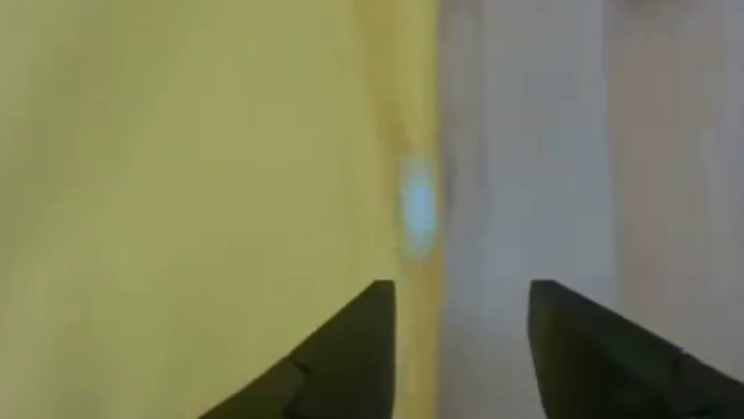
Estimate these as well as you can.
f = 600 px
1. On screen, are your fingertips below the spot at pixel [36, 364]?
no
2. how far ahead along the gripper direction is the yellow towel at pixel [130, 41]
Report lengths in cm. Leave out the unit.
10.4
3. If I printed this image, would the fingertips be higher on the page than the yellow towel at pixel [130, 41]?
no
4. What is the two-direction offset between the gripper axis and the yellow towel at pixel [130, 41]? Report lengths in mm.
102 left / 36 up
